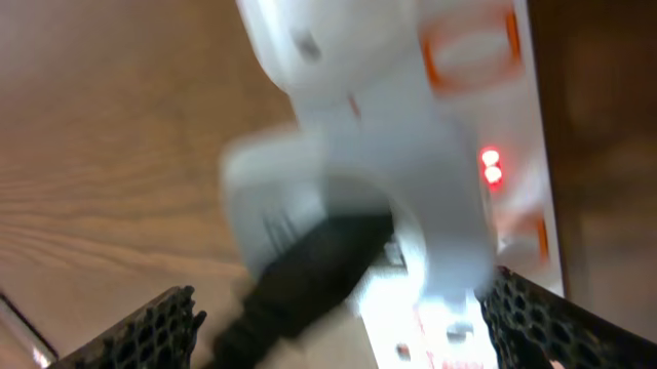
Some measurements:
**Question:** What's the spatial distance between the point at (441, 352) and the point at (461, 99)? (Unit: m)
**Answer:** 0.086 metres

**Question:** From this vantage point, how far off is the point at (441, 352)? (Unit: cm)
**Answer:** 11.6 centimetres

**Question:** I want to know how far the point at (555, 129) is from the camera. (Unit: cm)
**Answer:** 9.8 centimetres

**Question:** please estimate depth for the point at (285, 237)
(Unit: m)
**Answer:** 0.082 metres

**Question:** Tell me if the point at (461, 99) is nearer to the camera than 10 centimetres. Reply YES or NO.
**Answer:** YES

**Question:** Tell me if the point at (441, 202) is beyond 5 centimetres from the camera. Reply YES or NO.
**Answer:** YES

